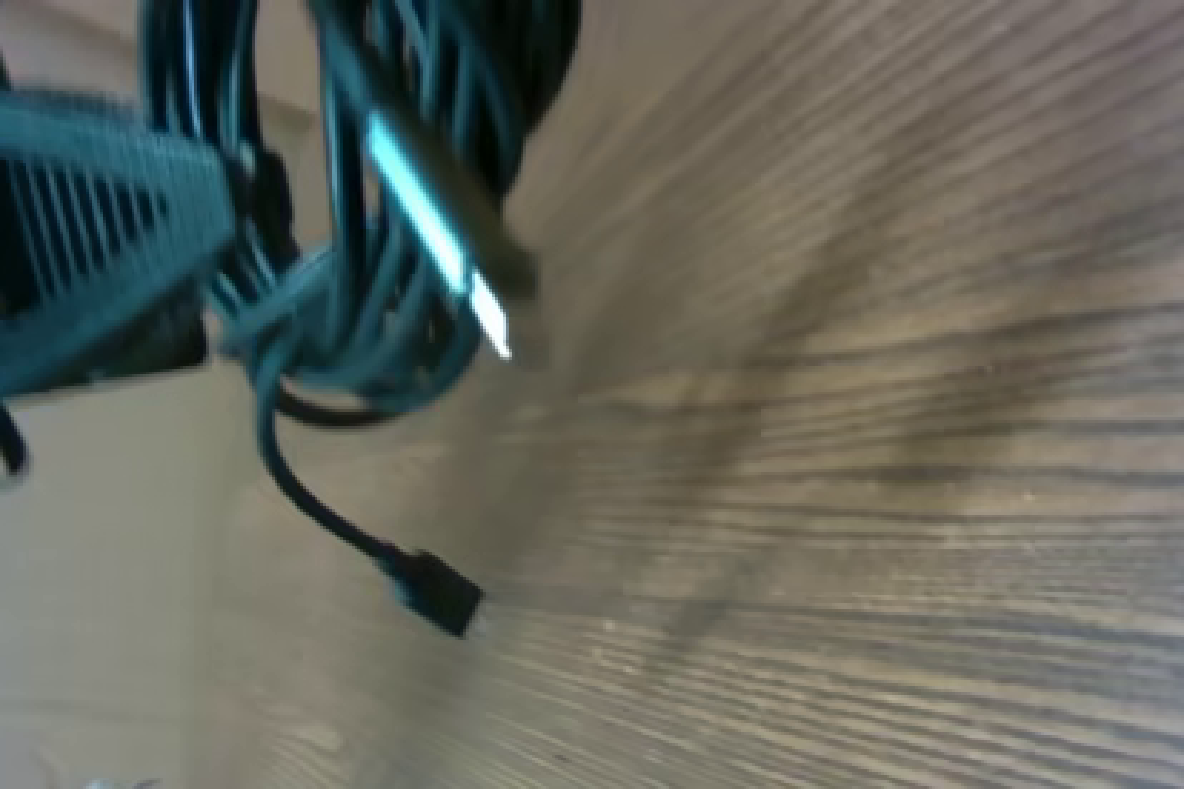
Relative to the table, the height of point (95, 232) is 17.0 cm.
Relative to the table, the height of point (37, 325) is 17.6 cm.
